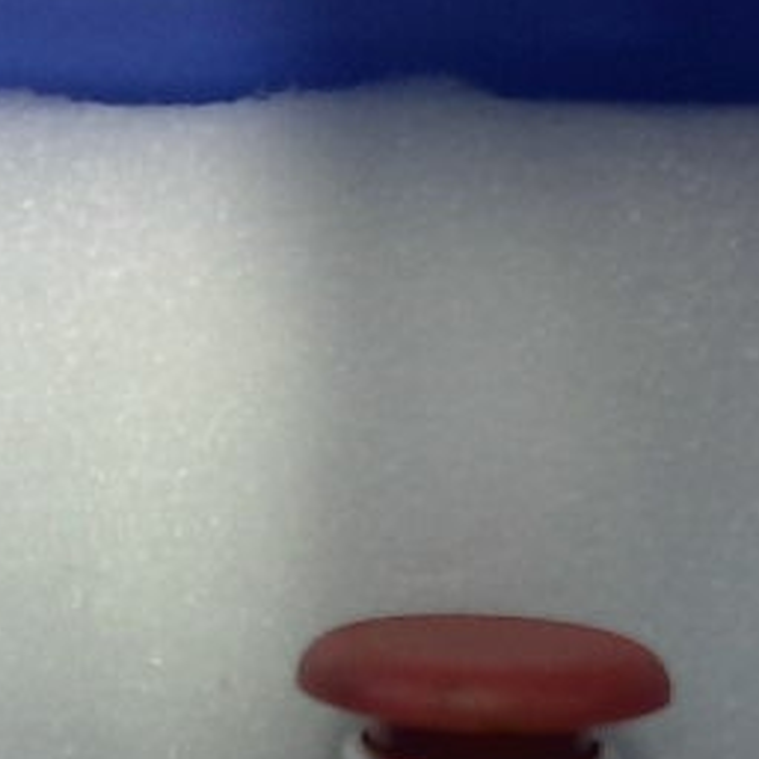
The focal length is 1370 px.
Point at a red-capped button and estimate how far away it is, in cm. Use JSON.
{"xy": [466, 695], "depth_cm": 13.2}
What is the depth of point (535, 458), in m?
0.16
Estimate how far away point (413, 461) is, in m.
0.16
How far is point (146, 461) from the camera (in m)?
0.17
